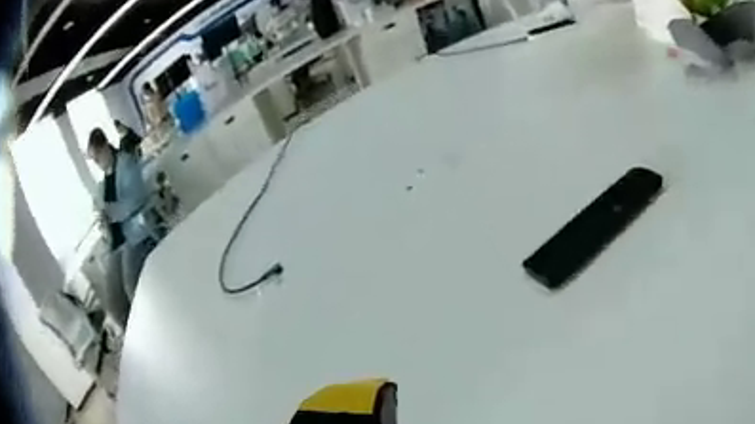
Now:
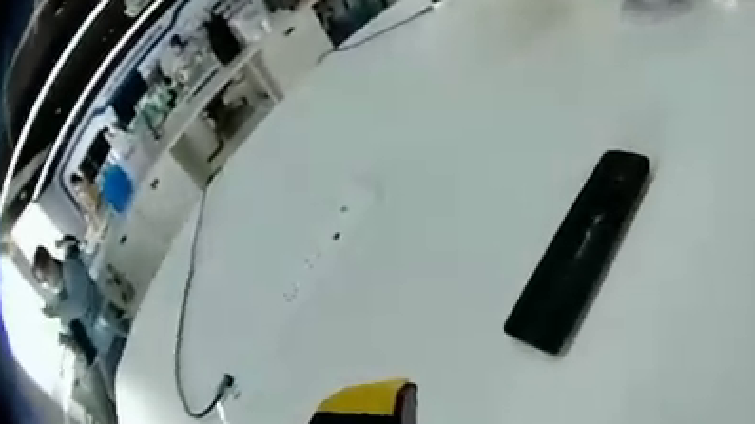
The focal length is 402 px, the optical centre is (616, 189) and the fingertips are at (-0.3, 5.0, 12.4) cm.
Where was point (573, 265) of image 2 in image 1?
[588, 231]
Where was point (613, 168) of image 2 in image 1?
[636, 178]
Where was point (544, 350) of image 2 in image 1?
[547, 284]
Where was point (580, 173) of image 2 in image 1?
[613, 179]
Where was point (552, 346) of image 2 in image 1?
[554, 281]
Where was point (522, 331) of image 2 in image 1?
[536, 266]
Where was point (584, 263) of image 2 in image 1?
[596, 232]
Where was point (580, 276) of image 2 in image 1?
[590, 240]
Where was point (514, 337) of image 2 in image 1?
[528, 269]
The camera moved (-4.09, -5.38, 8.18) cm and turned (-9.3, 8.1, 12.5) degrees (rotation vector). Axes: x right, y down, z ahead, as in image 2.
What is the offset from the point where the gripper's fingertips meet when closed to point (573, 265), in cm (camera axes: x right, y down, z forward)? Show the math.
Same point in image 1: (588, 231)
Lens distortion: small
Corrected for the turn = (588, 231) rotated by (9.3, -8.1, -12.5) degrees = (533, 178)
Parallax in y = 178 - 265 = -87 px
Pixels from centre = 178 - 189 = -11 px
Depth = (focal length * move down - pixels from centre * move ahead) / parallax = (402 * (-5.38) - (-11) * 8.18) / (-87) = (-2162.76 - (-89.98)) / (-87) = -2072.78 / (-87) = 23.8 cm
Right of the camera = (x - centre x) * depth / focal length = (573 - 616) * 23.8 / 402 = -2.5 cm
Down from the camera = (y - centre y) * depth / focal length = (265 - 189) * 23.8 / 402 = 4.5 cm
Offset = (right, down, depth) - fingertips = (-2.5, 4.5, 23.8) - (-0.3, 5.0, 12.4) = (-2.2, -0.5, 11.4) cm
Between the fingers? no
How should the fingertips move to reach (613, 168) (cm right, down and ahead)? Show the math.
Same point in image 1: (636, 178)
Lens distortion: small
Corrected for the turn = (636, 178) rotated by (9.3, -8.1, -12.5) degrees = (569, 114)
Parallax in y = 114 - 168 = -54 px
Pixels from centre = 114 - 189 = -75 px
Depth = (focal length * move down - pixels from centre * move ahead) / parallax = (402 * (-5.38) - (-75) * 8.18) / (-54) = (-2162.76 - (-613.5)) / (-54) = -1549.26 / (-54) = 28.7 cm
Right of the camera = (x - centre x) * depth / focal length = (613 - 616) * 28.7 / 402 = -0.2 cm
Down from the camera = (y - centre y) * depth / focal length = (168 - 189) * 28.7 / 402 = -1.5 cm
Offset = (right, down, depth) - fingertips = (-0.2, -1.5, 28.7) - (-0.3, 5.0, 12.4) = (0.1, -6.5, 16.3) cm
Between the fingers? no
